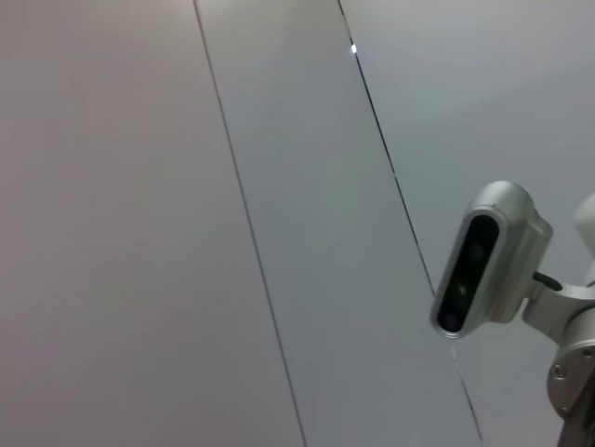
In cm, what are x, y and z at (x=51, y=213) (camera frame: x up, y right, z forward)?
(0.9, -17.1, 40.8)

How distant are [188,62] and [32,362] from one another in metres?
0.35

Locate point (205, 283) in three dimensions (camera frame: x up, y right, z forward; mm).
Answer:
(-51, -76, 504)

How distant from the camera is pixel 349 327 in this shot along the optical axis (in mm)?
659

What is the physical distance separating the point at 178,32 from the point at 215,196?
18.4 cm

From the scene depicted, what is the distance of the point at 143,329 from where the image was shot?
17.15 inches

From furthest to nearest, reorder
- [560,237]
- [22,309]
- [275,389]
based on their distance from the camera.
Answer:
[560,237]
[275,389]
[22,309]

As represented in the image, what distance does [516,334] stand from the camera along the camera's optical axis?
2.767ft

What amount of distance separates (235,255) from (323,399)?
6.88 inches

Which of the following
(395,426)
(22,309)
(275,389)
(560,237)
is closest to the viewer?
(22,309)

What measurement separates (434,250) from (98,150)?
0.57 meters

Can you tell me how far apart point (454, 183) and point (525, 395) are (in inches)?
12.83

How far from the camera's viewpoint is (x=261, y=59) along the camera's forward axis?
0.71m

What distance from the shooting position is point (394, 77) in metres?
0.89

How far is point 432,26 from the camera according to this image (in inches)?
33.36

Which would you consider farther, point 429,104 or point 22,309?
point 429,104

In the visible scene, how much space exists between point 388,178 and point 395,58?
18.6 cm

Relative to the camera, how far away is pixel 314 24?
2.839ft

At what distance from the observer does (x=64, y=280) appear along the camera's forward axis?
0.40m

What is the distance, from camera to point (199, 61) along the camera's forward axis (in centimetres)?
60.7

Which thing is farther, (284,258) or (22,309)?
(284,258)

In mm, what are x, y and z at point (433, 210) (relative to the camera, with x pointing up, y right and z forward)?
(23, 222, 886)

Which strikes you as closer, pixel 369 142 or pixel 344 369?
pixel 344 369
